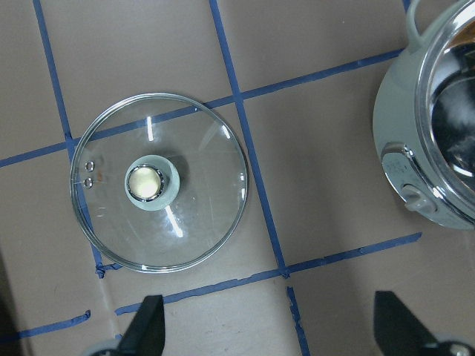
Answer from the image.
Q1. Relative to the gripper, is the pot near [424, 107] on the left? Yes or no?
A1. No.

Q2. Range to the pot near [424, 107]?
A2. About 0.325 m.

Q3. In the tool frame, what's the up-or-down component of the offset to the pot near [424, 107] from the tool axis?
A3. Up: 0.108 m.

